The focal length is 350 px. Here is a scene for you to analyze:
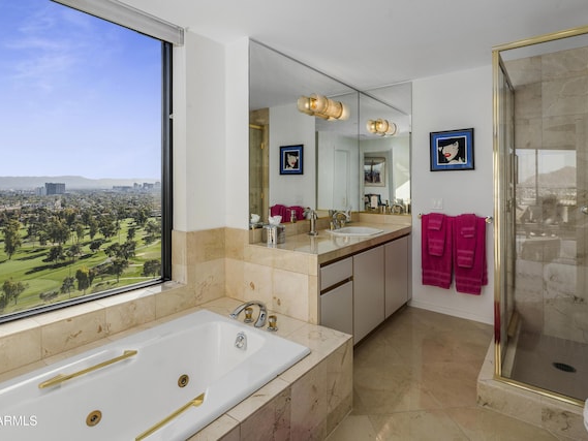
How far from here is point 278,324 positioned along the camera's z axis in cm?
223

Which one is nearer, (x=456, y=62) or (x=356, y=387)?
(x=356, y=387)

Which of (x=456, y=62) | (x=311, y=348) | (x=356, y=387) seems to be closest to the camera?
(x=311, y=348)

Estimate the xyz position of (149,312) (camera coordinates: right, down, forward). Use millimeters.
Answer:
(-925, 588, 2264)

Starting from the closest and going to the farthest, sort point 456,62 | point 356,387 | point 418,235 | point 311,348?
point 311,348 → point 356,387 → point 456,62 → point 418,235

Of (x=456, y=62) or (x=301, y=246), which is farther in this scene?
(x=456, y=62)

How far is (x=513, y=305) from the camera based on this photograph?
8.03 feet

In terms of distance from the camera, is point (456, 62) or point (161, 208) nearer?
point (161, 208)

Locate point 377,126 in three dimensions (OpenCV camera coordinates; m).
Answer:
(0.89, -1.01, 3.79)

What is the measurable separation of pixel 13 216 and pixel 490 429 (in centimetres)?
276

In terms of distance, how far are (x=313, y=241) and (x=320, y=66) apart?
62.1 inches

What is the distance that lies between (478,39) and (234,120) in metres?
1.90

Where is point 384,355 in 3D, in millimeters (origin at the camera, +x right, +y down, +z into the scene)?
(692, 1029, 2696)

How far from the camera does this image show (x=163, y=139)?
2497 mm

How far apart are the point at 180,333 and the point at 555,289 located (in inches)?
99.7

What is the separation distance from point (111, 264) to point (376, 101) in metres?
3.02

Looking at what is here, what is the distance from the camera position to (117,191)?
7.34 feet

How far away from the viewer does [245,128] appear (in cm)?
260

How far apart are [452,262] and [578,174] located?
1.28 meters

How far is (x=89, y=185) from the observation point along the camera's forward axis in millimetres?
2100

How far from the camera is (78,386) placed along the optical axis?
1.58 meters

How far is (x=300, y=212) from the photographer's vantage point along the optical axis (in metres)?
3.15

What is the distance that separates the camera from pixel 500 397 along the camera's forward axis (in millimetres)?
2037
